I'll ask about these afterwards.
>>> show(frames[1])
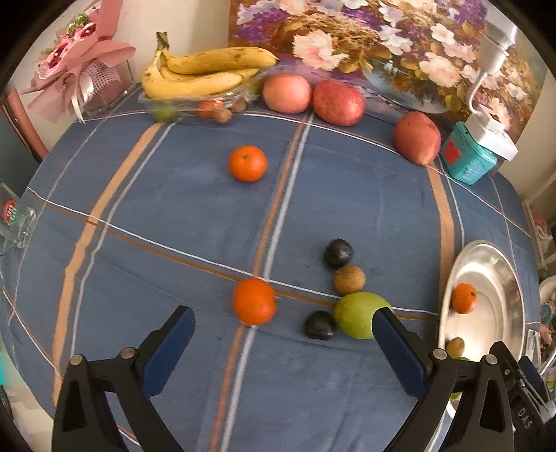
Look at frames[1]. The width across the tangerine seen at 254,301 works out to 3 cm.
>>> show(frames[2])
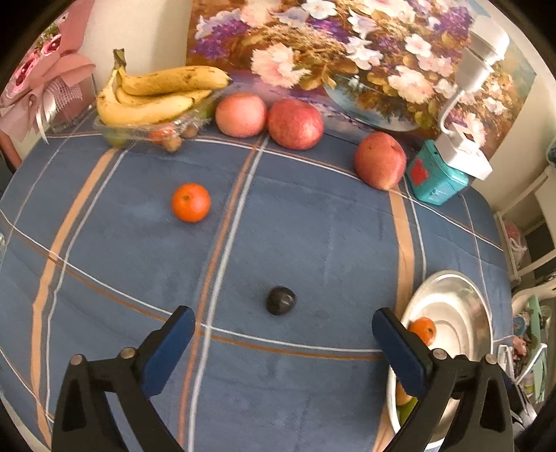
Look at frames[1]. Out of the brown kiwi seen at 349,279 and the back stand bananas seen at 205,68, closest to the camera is the brown kiwi.
